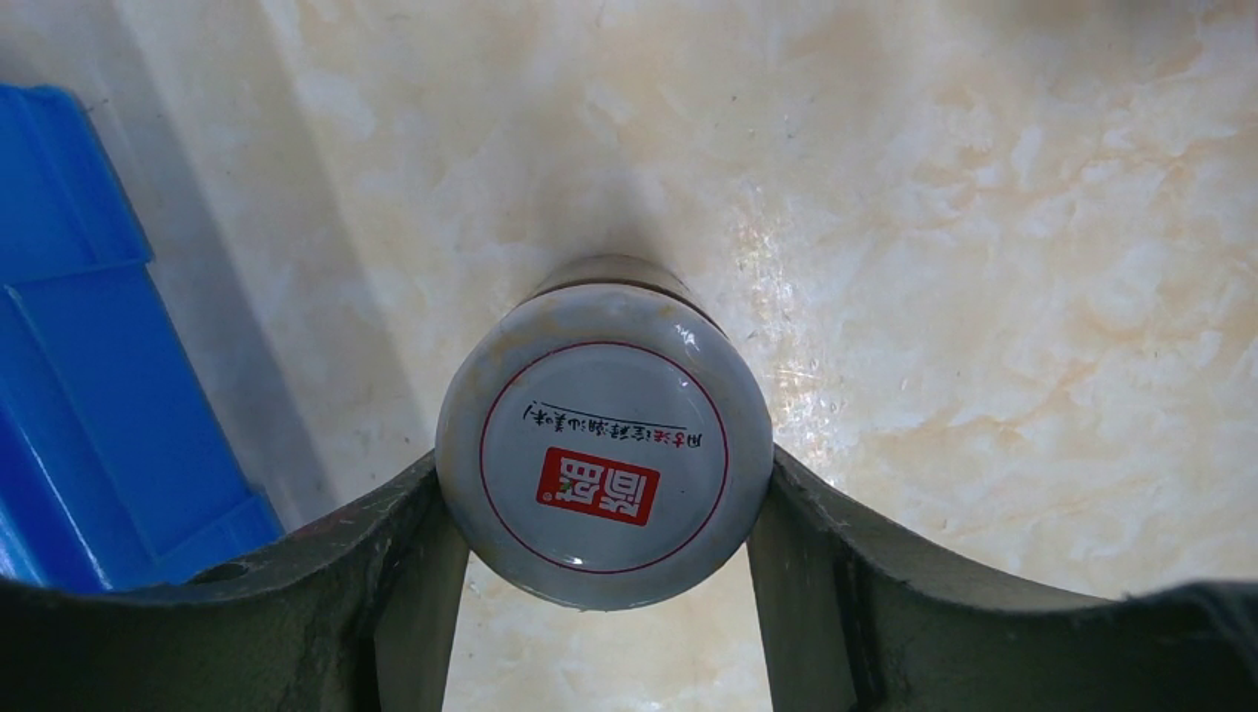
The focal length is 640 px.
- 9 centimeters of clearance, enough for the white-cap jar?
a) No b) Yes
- b
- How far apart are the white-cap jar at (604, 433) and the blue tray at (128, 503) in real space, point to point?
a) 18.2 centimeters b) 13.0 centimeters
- b
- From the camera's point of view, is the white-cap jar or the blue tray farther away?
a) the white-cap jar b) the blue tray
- b
